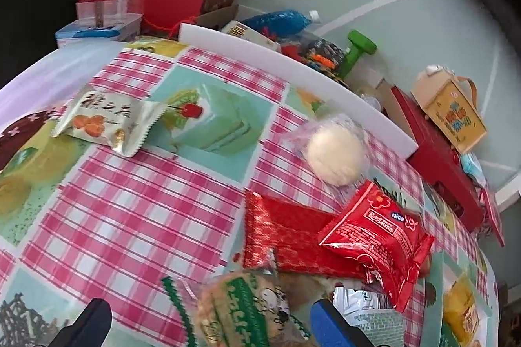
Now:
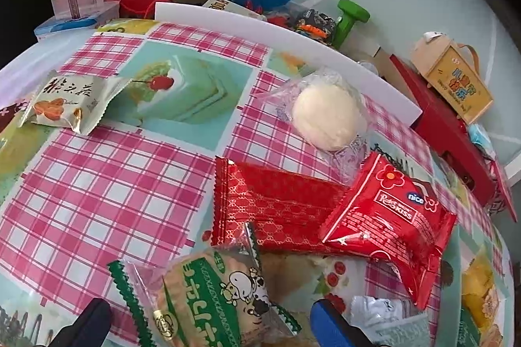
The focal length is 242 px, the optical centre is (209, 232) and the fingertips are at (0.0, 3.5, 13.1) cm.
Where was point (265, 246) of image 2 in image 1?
[284, 268]
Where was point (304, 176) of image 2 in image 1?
[315, 209]
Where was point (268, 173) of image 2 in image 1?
[286, 206]
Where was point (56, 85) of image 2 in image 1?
[94, 100]
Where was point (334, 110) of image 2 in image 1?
[343, 152]
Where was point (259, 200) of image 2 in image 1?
[280, 230]
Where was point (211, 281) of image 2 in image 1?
[247, 295]
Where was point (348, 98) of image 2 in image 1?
[356, 141]
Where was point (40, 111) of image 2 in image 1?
[80, 126]
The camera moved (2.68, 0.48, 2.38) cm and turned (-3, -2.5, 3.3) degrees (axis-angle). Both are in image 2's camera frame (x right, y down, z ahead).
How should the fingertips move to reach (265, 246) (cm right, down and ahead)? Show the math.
Match in image 1: (284, 268)
Lens distortion: too large to triangulate
Depth ≈ 13.0 cm
Right of the camera = (x - centre x) × depth / focal length = (265 - 209) × 13.0 / 242 = 3.0 cm
Down from the camera = (y - centre y) × depth / focal length = (246 - 232) × 13.0 / 242 = 0.8 cm
From the fingertips = (right, down, depth) - fingertips = (3.0, 0.8, 13.0) - (0.0, 3.5, 13.1) = (3.0, -2.7, -0.1) cm
Between the fingers? no
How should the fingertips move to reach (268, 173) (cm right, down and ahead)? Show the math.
Match in image 1: (286, 206)
Lens distortion: too large to triangulate
Depth ≈ 14.4 cm
Right of the camera ≈ 3.7 cm
Down from the camera ≈ -3.7 cm
From the fingertips = (right, down, depth) - fingertips = (3.7, -3.7, 14.4) - (0.0, 3.5, 13.1) = (3.7, -7.2, 1.3) cm
Between the fingers? no
